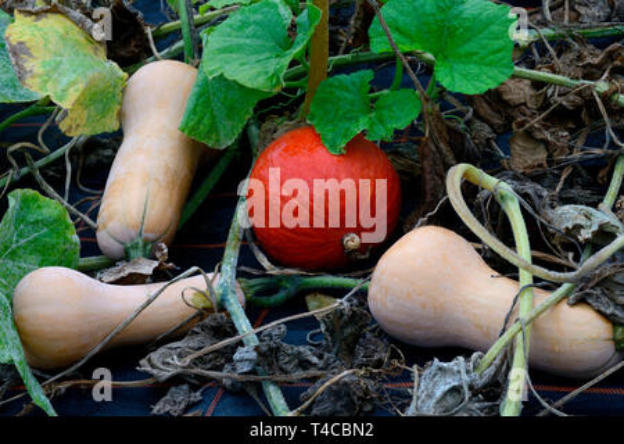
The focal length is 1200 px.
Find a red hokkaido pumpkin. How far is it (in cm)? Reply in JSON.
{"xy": [321, 199], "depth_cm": 130.8}
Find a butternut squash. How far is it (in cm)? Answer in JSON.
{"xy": [90, 314], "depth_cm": 118.8}
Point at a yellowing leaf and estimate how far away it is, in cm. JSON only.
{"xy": [67, 71], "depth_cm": 137.1}
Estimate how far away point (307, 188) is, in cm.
131.5
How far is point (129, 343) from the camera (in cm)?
122.3
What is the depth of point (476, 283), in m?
1.18
